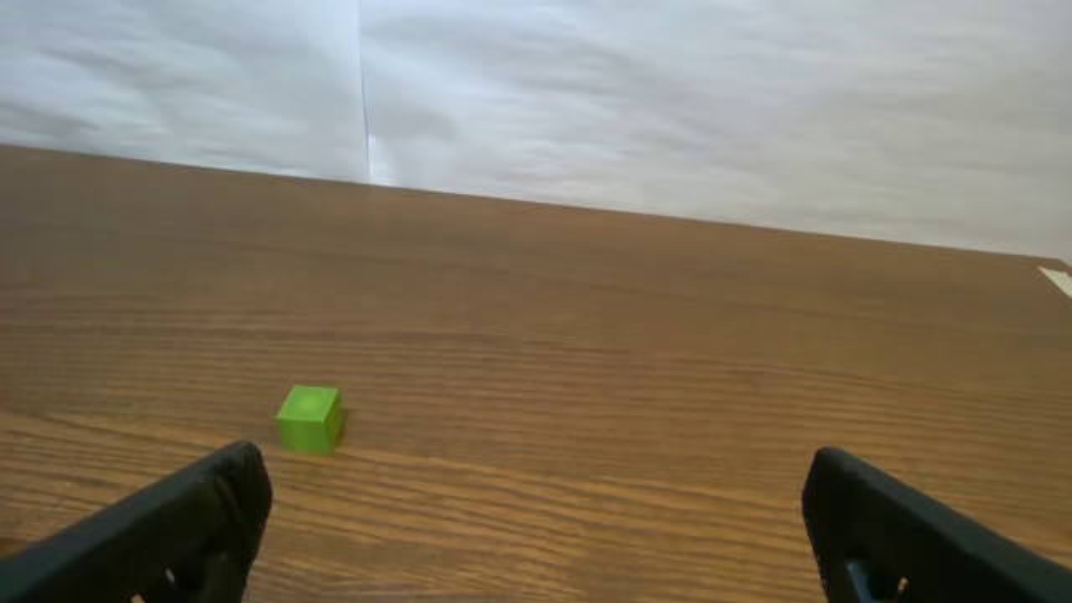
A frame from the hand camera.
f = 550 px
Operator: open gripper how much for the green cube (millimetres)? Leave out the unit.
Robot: 35
